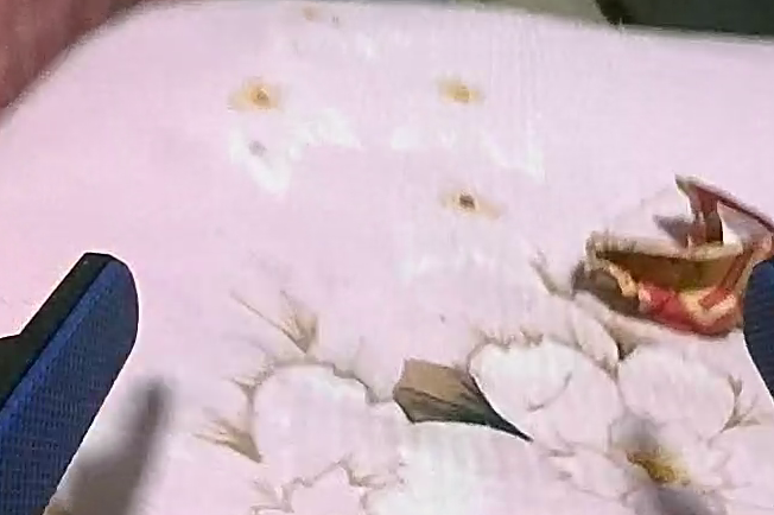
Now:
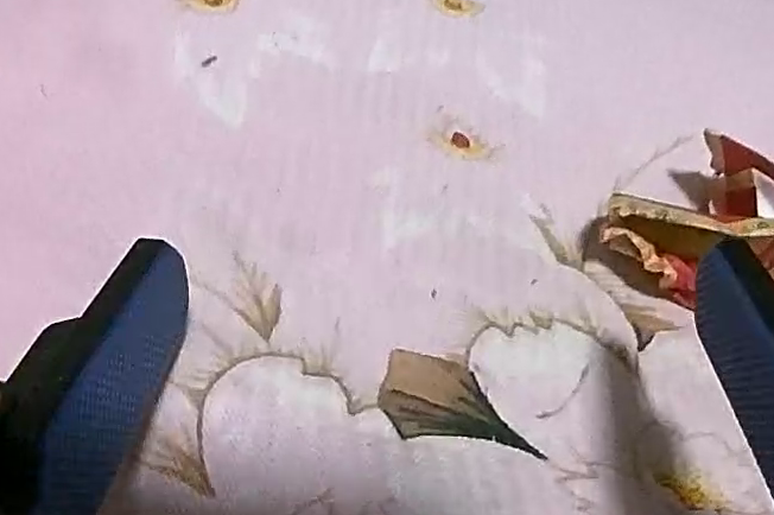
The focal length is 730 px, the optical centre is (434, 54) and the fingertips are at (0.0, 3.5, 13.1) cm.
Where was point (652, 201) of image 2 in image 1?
[622, 236]
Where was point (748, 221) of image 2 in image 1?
[710, 247]
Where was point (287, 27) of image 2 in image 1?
[321, 119]
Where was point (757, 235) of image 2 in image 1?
[716, 257]
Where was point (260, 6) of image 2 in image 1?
[298, 103]
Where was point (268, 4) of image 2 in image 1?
[305, 101]
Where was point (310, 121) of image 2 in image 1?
[342, 190]
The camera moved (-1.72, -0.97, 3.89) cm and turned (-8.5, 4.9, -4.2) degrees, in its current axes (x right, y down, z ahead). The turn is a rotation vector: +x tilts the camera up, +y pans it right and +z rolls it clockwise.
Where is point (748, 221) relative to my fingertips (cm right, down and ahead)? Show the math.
Match in image 1: (710, 247)
Lens distortion: large, but it has little effect on this depth
With the camera's turn undone = (710, 247) rotated by (8.5, -4.9, 4.2) degrees = (624, 147)
Disparity in x = 624 − 748 = -124 px
Pixels from centre = 624 − 434 = 190 px
Depth = (focal length × move right − pixels from centre × move ahead) / disparity = (730 × (-1.72) − 190 × 3.89) / (-124) = (-1255.6 − 739.1) / (-124) = -1994.7 / (-124) = 16.1 cm
Right of the camera ≈ 7.6 cm
Down from the camera ≈ 4.0 cm
Offset = (right, down, depth) − fingertips = (7.6, 4.0, 16.1) − (0.0, 3.5, 13.1) = (7.6, 0.5, 3.0) cm
Between the fingers? no
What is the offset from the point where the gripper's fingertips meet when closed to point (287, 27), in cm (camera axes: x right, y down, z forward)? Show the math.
Match in image 1: (321, 119)
Lens distortion: small
With the camera's turn undone = (321, 119) rotated by (8.5, -4.9, 4.2) degrees = (256, 0)
Disparity in x = 256 − 287 = -31 px
Pixels from centre = 256 − 434 = -178 px
Depth = (focal length × move right − pixels from centre × move ahead) / disparity = (730 × (-1.72) − (-178) × 3.89) / (-31) = (-1255.6 − (-692.42)) / (-31) = -563.18 / (-31) = 18.2 cm
Right of the camera = (x − centre x) × depth / focal length = (287 − 434) × 18.2 / 730 = -3.7 cm
Down from the camera = (y − centre y) × depth / focal length = (27 − 54) × 18.2 / 730 = -0.7 cm
Offset = (right, down, depth) − fingertips = (-3.7, -0.7, 18.2) − (0.0, 3.5, 13.1) = (-3.7, -4.2, 5.1) cm
Between the fingers? no
